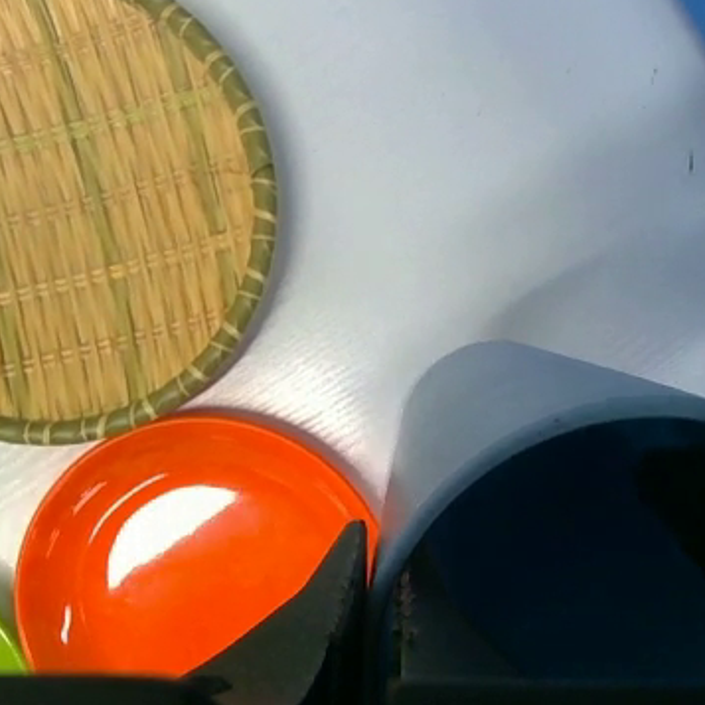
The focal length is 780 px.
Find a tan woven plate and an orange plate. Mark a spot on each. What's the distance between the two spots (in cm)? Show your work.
Tan woven plate: at (32, 182), depth ≈ 29.4 cm
Orange plate: at (190, 524), depth ≈ 31.2 cm
Difference in the image plane ≈ 14.3 cm
Depth difference = 31.2 − 29.4 = 1.8 cm
Distance = √(difference in the image plane² + depth difference²) = √(14.3² + 1.8²) = 14.4 cm
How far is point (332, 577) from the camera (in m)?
0.111
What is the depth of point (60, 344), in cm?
29.7
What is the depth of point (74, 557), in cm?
30.9
